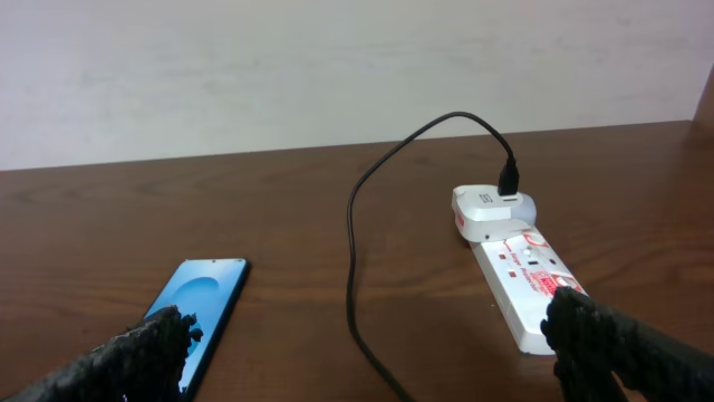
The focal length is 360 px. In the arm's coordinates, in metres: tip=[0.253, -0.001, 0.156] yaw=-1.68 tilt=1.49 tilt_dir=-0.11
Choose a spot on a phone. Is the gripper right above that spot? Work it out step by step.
Phone: pixel (206, 283)
Going straight down, the gripper lands: below the image
Offset right in the image ≈ -0.151 m
Offset up in the image ≈ 0.195 m
Image right, in the arm's axes = (cos(yaw), sin(yaw)) = (cos(-1.68), sin(-1.68)) = (-0.109, -0.994)
Image up, in the arm's axes = (-sin(yaw), cos(yaw)) = (0.994, -0.109)
Move = offset right × image right + offset up × image up = -0.151 × (-0.109, -0.994) + 0.195 × (0.994, -0.109) = (0.210, 0.129) m
New position = tip + move = (0.253, -0.001) + (0.210, 0.129) = (0.463, 0.128) m
Distance to move = √(0.210² + 0.129²) = 0.246 m
Lined up (within 0.02 m)? 0.246 ≥ 0.02, so no
